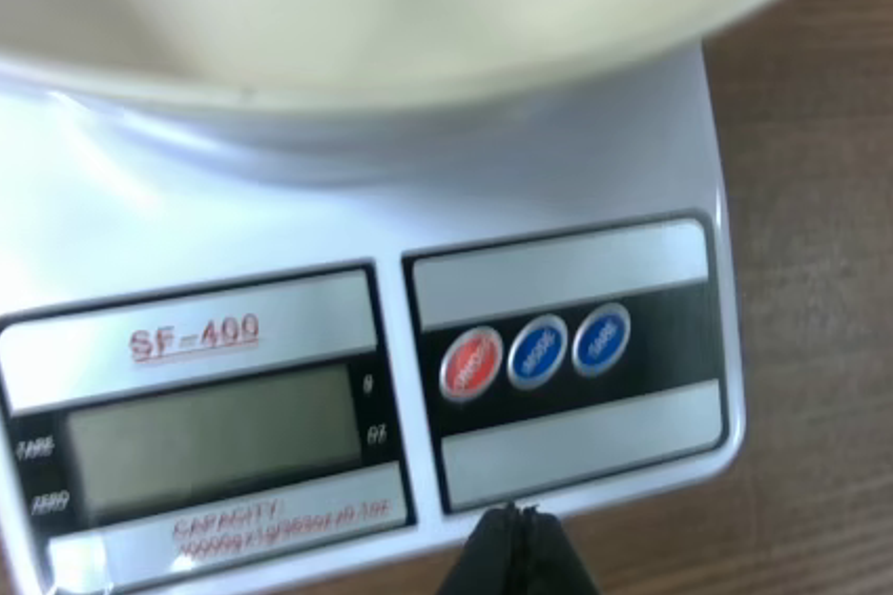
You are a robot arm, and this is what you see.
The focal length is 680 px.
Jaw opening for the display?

The span of the display from edge to edge is 0.019 metres.

